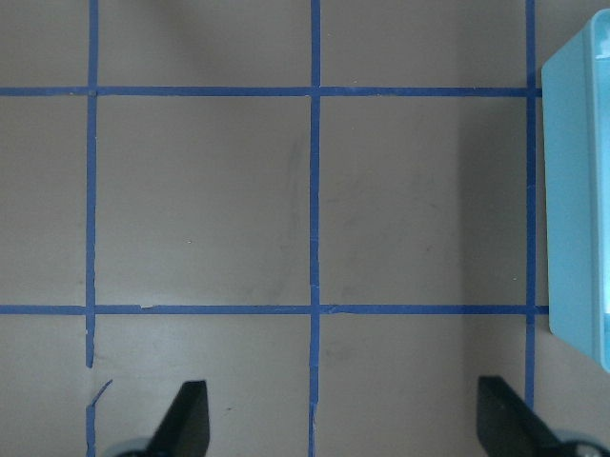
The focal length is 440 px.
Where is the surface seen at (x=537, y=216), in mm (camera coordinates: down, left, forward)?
(-13, -254, 489)

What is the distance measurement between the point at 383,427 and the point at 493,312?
6.95 inches

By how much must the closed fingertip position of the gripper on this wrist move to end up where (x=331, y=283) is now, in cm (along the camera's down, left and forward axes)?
(0.3, -1.5, 32.9)

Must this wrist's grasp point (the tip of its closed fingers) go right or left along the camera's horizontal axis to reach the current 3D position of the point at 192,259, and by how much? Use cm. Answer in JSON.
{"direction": "left", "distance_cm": 13.8}

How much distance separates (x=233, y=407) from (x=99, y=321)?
0.577 ft

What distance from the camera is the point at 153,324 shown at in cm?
48.8

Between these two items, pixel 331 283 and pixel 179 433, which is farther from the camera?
pixel 331 283

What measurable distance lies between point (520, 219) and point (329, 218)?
211 millimetres

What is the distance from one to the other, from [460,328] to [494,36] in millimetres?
324

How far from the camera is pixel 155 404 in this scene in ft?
1.608

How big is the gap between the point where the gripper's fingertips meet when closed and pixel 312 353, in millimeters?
340

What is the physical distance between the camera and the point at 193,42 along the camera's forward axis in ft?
1.584

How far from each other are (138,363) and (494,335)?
394 millimetres

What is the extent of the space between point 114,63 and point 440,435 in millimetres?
546

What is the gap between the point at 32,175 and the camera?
484 mm

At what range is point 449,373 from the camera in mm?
492

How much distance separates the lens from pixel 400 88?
48.5 cm

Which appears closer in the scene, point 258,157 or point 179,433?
point 179,433

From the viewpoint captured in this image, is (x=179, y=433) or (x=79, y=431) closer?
(x=179, y=433)

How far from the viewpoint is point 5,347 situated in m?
0.488

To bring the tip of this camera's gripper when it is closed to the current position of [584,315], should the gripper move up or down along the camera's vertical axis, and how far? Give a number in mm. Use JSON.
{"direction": "down", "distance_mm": 25}

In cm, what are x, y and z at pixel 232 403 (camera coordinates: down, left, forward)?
(19.4, 8.3, 49.1)

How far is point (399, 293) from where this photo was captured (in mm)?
490

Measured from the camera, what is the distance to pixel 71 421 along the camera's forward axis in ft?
1.607

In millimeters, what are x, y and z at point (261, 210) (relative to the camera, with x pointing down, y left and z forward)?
(-19, 50, 487)
